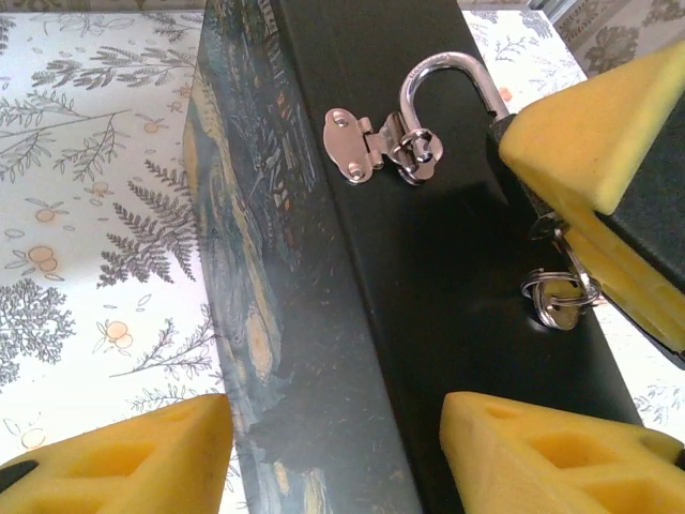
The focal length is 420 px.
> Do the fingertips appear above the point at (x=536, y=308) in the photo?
Nope.
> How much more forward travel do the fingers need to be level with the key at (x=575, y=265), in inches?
1.1 inches along the approach axis.
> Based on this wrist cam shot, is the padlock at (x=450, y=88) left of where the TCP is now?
nope
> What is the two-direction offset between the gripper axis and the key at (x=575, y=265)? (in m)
Move the gripper 0.058 meters right and 0.023 meters up.
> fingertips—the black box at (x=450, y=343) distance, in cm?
2.7 centimeters.
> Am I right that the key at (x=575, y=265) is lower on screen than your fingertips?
Nope.
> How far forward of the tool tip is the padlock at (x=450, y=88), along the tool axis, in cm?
7.2 centimeters from the fingertips.
